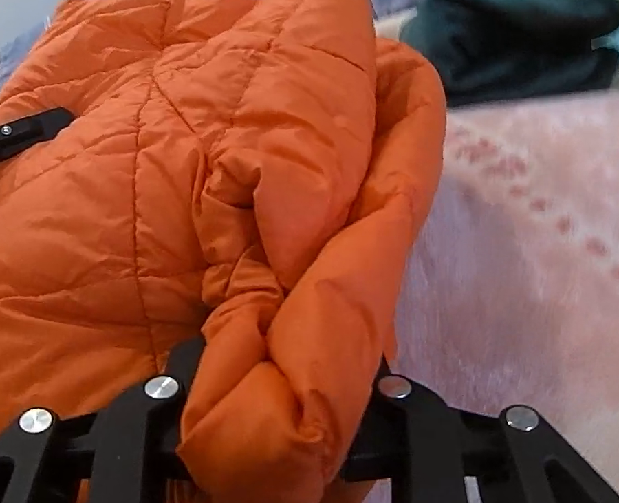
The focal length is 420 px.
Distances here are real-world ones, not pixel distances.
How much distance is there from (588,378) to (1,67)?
5.432 ft

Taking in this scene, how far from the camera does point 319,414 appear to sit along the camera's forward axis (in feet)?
0.229

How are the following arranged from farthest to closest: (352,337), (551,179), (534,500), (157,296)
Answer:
1. (551,179)
2. (157,296)
3. (352,337)
4. (534,500)

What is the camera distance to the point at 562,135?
28.1 cm

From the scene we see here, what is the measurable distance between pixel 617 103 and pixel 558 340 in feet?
0.839

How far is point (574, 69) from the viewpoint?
351 millimetres

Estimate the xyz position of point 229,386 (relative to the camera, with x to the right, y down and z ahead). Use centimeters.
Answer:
(-1.4, 2.5, 7.5)

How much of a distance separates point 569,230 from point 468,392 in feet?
0.377

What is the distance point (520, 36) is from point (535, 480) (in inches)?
17.11

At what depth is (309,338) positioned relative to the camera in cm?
7.5

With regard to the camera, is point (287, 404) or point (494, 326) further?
point (494, 326)

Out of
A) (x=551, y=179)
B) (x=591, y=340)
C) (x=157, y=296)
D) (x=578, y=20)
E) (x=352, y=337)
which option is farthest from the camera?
(x=578, y=20)

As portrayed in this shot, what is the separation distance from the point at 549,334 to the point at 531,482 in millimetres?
165

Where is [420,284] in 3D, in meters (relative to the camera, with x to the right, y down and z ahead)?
(0.068, 0.021, 0.255)

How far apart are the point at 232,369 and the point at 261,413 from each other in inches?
0.46

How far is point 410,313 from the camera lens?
245 millimetres

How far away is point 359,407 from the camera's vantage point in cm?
7.6

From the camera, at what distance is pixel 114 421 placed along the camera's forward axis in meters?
0.068

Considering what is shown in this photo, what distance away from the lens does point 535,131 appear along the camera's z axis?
298 millimetres

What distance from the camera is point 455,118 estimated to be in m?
0.365

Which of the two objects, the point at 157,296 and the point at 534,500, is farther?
the point at 157,296

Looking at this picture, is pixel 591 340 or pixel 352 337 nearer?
pixel 352 337

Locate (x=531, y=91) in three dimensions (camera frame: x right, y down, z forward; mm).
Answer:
(229, -154, 365)
